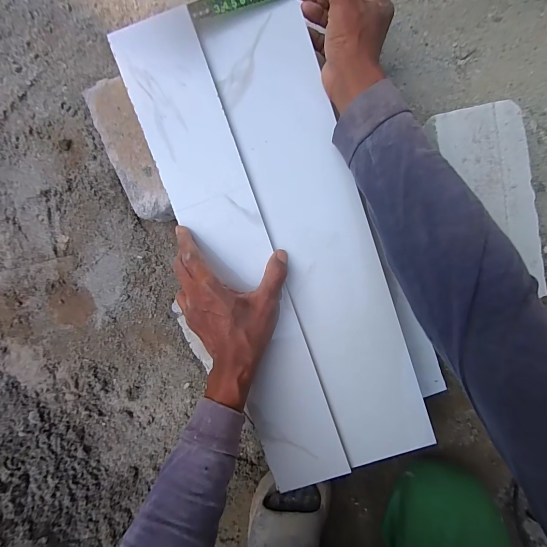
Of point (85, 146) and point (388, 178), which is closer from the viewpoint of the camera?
point (388, 178)

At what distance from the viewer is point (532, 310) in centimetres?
19.6

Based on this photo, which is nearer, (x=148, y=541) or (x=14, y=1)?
(x=148, y=541)

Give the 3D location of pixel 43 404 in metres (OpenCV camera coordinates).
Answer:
(-0.358, 0.206, 0.519)

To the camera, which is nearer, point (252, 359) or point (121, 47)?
point (252, 359)

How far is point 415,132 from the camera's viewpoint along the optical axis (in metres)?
0.284

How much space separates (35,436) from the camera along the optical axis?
20.22 inches

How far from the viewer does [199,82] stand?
1.213ft

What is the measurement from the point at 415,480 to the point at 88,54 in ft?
2.544

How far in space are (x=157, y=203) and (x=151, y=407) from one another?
12.66 inches

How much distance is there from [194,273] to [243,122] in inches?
7.50

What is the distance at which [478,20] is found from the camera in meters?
0.420

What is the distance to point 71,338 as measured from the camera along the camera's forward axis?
20.18 inches

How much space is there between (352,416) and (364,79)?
0.405 metres

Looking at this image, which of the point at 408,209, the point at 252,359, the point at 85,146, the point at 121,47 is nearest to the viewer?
the point at 408,209

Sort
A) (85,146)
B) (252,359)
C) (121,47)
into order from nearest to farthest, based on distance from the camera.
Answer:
(252,359) < (121,47) < (85,146)

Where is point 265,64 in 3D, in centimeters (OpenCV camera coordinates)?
(-0.8, -24.8, 36.7)

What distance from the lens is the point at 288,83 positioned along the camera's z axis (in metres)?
0.366

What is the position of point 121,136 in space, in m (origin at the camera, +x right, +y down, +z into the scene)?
(-0.189, -0.172, 0.405)

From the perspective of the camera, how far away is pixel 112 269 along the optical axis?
0.493 metres

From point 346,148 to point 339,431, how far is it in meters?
0.353

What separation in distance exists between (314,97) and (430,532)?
56.2 centimetres

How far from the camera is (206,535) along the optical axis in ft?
0.914
